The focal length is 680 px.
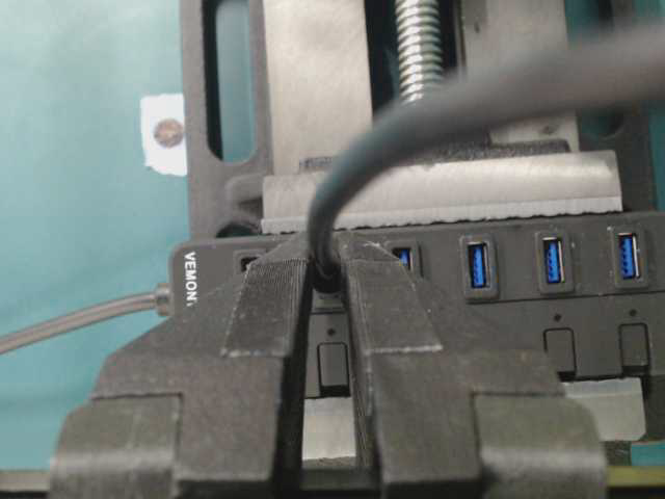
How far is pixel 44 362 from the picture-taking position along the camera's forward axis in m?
0.242

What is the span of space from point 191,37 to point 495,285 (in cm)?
14.1

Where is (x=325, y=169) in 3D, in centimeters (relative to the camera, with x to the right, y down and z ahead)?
(-0.1, -2.5, 19.2)

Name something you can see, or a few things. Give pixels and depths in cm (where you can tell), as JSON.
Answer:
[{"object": "USB", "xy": [328, 271]}, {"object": "fixed hub", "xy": [593, 301], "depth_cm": 18.5}]

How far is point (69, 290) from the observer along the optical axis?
0.244 m

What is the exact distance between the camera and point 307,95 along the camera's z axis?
0.217 metres

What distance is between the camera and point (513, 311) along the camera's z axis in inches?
7.28

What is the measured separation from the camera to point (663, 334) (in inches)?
7.25

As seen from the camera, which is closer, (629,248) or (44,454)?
(629,248)

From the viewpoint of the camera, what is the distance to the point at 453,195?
0.617ft

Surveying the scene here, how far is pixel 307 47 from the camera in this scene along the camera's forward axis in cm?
21.8

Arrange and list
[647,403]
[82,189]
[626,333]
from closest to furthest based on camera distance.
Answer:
[626,333], [647,403], [82,189]

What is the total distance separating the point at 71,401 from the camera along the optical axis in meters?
0.241

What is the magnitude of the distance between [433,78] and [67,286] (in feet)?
0.485

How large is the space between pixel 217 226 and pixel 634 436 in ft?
0.471

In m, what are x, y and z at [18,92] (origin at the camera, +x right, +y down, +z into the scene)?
(-0.115, -0.062, 0.250)

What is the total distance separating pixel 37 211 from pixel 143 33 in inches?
3.01
